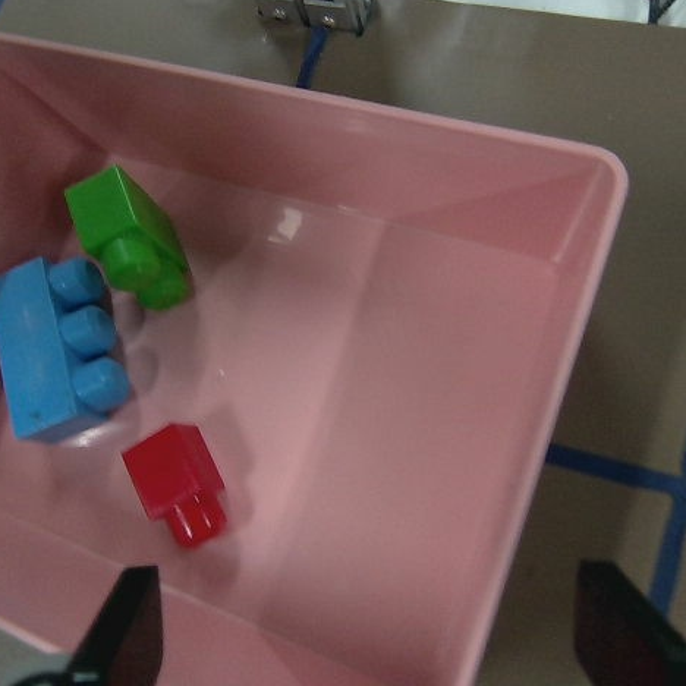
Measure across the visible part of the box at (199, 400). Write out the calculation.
Real size ≈ 24.8 cm
Endpoints: (164, 582), (261, 84)
Size in the image = √((261 - 164)² + (582 - 84)²) = 507 px
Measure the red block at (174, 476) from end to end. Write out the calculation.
Real size ≈ 5.6 cm
Endpoints: (154, 434), (206, 539)
Size in the image = √((206 - 154)² + (539 - 434)²) = 117 px
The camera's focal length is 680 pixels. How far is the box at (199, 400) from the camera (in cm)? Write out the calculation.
Distance from the camera = focal length · real size / size in the image = 680 · 24.8 / 507 = 33.3 cm
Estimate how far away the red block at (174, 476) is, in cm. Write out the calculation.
Distance from the camera = focal length · real size / size in the image = 680 · 5.6 / 117 = 32.5 cm
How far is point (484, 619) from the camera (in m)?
0.219
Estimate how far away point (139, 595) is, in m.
0.132
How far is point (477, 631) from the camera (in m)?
0.220
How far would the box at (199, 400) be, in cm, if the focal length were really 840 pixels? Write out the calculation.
Distance from the camera = focal length · real size / size in the image = 840 · 24.8 / 507 = 41.1 cm
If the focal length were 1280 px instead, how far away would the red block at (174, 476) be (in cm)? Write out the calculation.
Distance from the camera = focal length · real size / size in the image = 1280 · 5.6 / 117 = 61.3 cm
